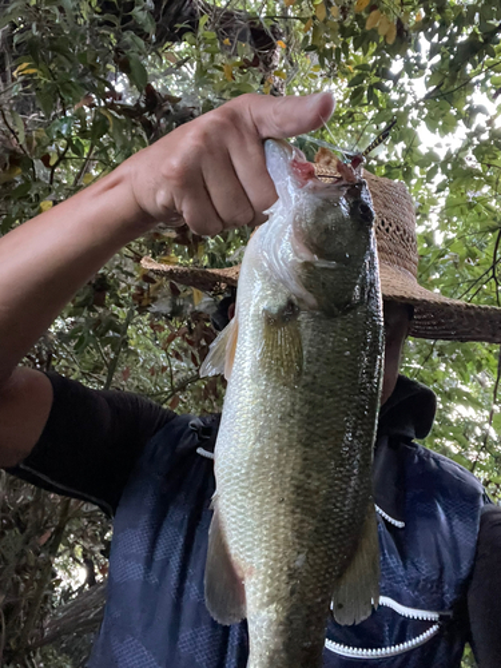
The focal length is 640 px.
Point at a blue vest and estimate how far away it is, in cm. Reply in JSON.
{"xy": [181, 549], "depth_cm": 71.4}
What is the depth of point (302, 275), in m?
0.59
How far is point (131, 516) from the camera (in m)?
0.74
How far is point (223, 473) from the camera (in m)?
0.56
